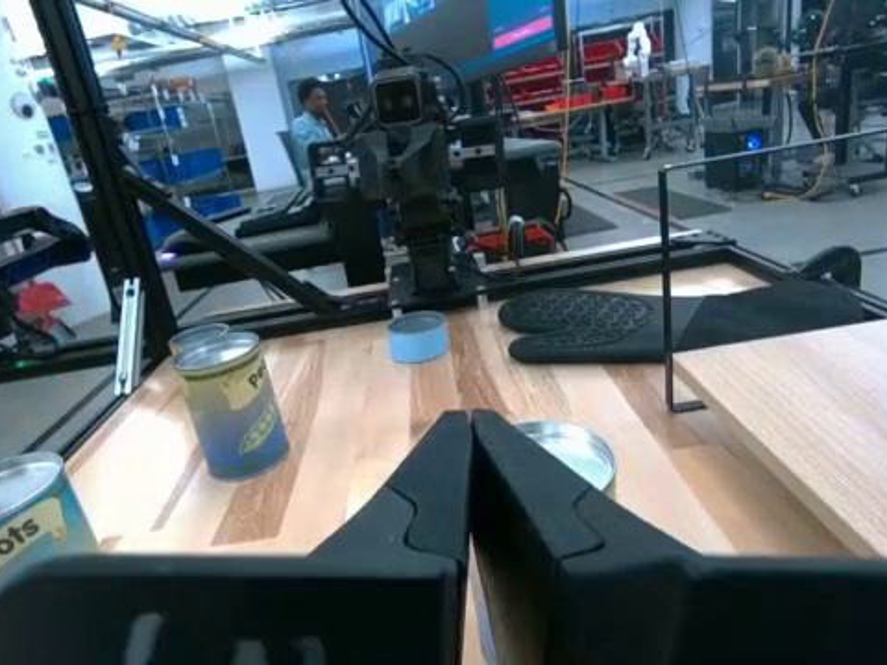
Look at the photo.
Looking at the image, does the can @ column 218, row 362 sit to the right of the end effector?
No.
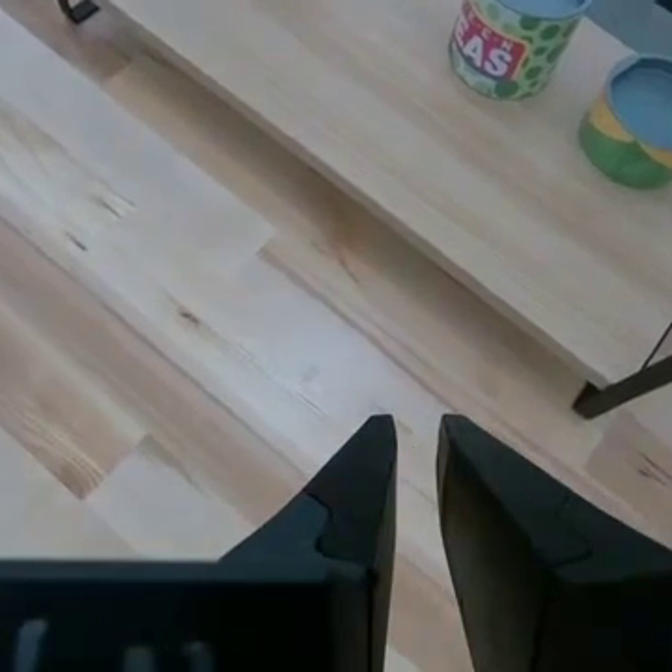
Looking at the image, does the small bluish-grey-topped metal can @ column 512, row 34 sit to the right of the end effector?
Yes.
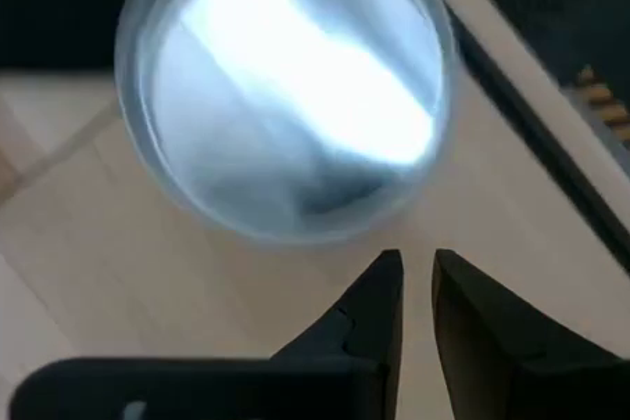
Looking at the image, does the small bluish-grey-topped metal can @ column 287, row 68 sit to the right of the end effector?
No.
